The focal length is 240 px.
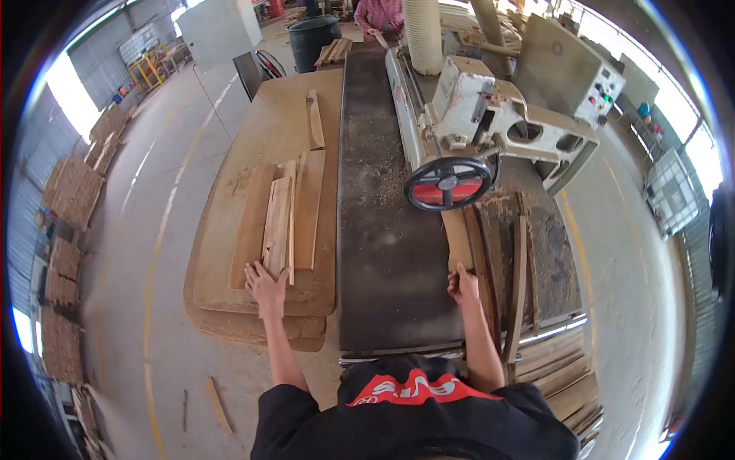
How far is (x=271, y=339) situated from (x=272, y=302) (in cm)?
10.5

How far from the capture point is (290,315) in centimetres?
64.4

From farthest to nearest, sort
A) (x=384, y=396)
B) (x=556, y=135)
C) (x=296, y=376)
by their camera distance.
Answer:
(x=556, y=135)
(x=296, y=376)
(x=384, y=396)

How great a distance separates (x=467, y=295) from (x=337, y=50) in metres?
1.83

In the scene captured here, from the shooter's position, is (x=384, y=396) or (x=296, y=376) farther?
(x=296, y=376)

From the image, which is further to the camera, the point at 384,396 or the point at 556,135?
the point at 556,135

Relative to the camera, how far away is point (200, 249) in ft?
2.39

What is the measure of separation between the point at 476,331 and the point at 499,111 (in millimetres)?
578

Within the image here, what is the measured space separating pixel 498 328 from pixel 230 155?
1.24 metres

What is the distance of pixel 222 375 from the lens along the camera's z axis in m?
1.18

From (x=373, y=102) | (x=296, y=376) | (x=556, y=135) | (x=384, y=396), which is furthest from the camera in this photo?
(x=373, y=102)

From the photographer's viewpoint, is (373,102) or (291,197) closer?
(291,197)

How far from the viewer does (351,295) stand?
0.65 m

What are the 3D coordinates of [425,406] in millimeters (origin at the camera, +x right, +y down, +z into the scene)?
(72, 201, 229)

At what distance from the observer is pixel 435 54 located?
0.70m

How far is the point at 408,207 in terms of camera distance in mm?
753

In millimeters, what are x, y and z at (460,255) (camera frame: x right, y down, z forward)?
(271, 43, 648)

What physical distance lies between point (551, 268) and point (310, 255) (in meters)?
0.82

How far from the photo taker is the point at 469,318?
50.5cm

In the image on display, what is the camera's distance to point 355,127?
2.949ft

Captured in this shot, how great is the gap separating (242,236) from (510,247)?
2.898 ft

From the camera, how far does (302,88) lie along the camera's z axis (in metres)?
1.08

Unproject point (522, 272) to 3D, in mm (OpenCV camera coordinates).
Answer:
(468, 95, 594)
